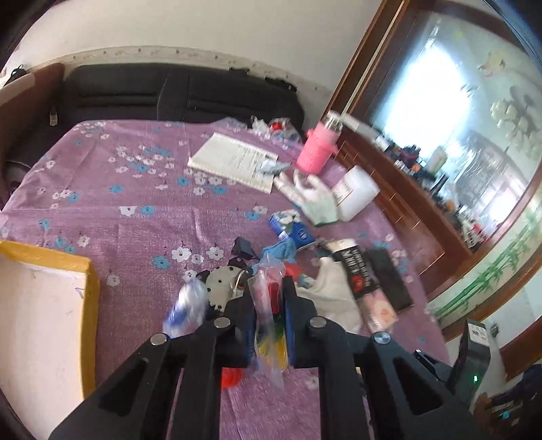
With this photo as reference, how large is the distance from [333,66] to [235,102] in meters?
0.972

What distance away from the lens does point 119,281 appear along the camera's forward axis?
0.196 metres

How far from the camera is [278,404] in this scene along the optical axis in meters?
0.166

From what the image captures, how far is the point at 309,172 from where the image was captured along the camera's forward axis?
1.826ft

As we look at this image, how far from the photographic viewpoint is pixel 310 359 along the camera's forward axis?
6.0cm

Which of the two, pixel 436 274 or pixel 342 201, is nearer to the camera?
pixel 342 201

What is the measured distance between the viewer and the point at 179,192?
0.335 metres

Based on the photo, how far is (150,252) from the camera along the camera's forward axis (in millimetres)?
240

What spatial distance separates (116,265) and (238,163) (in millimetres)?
344

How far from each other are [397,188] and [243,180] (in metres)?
0.868

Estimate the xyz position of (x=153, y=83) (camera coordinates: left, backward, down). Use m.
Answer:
(0.732, -0.923, -0.903)

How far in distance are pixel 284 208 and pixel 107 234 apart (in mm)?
317

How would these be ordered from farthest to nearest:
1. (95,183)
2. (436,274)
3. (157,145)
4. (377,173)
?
(377,173), (436,274), (157,145), (95,183)

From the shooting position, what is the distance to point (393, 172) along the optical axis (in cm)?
92.9

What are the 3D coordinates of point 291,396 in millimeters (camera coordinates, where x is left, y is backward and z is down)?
(-25, -177, 192)

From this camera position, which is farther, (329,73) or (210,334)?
(329,73)

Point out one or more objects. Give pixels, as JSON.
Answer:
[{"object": "yellow-rimmed box", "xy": [44, 304]}]

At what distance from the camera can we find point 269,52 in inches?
45.98
